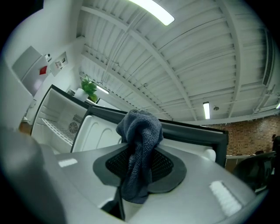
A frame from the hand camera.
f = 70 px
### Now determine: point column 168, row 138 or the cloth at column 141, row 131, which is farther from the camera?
Point column 168, row 138.

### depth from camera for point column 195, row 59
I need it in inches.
39.6 inches.

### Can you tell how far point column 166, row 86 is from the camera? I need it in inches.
81.7 inches.

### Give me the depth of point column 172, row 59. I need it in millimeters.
1246 millimeters.

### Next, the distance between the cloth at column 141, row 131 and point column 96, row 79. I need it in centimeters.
398.8 centimeters.

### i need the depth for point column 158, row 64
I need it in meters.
1.490 meters.

